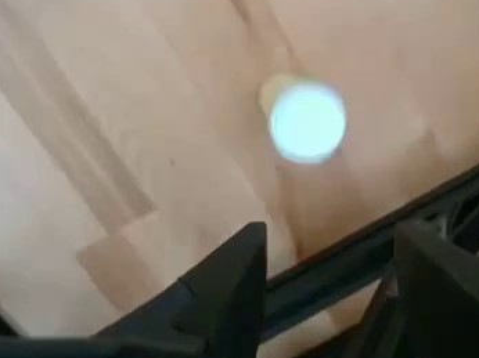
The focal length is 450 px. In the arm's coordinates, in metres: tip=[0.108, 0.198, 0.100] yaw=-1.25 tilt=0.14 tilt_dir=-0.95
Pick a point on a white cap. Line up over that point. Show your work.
White cap: at (308, 114)
Going straight down, the gripper lands at: (290, 130)
Offset right in the picture ≈ -0.001 m
Offset up in the picture ≈ 0.020 m
Picture right, in the arm's axes = (cos(yaw), sin(yaw)) = (cos(-1.25), sin(-1.25)) = (0.315, -0.949)
Picture up, in the arm's axes = (-sin(yaw), cos(yaw)) = (0.949, 0.315)
Move = offset right × picture right + offset up × picture up = -0.001 × (0.315, -0.949) + 0.020 × (0.949, 0.315) = (0.019, 0.007) m
New position = tip + move = (0.108, 0.198) + (0.019, 0.007) = (0.127, 0.205) m
Distance to move = √(0.019² + 0.007²) = 0.02025 m
Already lined up (within 0.02 m)? 0.02025 ≥ 0.02, so no
